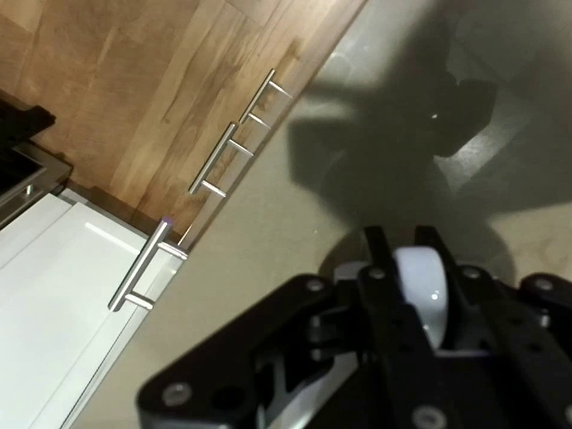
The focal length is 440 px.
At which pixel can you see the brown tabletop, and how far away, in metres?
(249, 257), 0.220 metres

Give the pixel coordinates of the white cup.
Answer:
(423,292)

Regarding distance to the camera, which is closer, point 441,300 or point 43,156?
point 441,300

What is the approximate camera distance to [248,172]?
19.6 cm

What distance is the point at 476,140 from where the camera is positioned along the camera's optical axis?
0.563ft

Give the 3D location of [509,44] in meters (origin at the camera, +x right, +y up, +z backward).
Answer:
(0.081, 0.061, -0.152)

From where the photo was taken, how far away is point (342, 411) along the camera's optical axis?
0.082 meters

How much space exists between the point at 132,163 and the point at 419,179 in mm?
1213

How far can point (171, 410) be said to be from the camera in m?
0.082

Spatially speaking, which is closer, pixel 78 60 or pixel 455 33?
pixel 455 33

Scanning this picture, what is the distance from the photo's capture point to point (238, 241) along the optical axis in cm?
21.5

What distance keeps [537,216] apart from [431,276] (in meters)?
0.090

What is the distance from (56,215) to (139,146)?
275 mm

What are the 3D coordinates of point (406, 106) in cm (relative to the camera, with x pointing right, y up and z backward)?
(4.8, 4.3, -16.9)

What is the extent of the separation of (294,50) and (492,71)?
37.76 inches

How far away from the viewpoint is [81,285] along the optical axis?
42.56 inches

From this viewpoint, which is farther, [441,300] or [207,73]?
[207,73]

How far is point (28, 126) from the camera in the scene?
3.891ft

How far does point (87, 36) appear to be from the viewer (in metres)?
1.115
